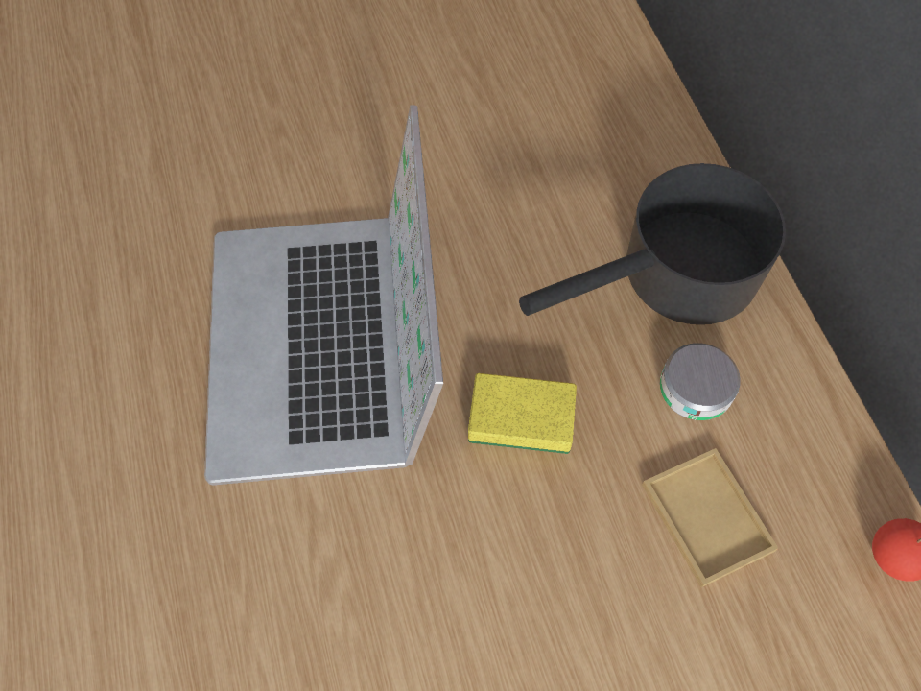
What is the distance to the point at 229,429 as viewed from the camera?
1.023m

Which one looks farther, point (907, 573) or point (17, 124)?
point (17, 124)

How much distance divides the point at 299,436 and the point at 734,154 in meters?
1.290

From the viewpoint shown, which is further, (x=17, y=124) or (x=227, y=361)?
(x=17, y=124)

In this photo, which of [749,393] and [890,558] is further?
[749,393]

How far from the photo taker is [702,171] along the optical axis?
1.095 m

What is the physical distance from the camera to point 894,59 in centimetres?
136.4

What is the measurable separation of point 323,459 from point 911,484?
1.139 m

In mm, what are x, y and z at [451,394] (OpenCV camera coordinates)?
(-11, 57, 1053)

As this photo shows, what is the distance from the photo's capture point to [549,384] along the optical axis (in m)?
1.025

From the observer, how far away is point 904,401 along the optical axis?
61.98 inches

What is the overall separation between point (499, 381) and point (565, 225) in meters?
0.253

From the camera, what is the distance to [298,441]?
101.4cm

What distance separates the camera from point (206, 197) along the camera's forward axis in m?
1.189

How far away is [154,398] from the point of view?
1055 mm

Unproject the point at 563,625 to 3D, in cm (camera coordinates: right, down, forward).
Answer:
(10.5, 28.6, 93.2)

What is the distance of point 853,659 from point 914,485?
0.812 metres
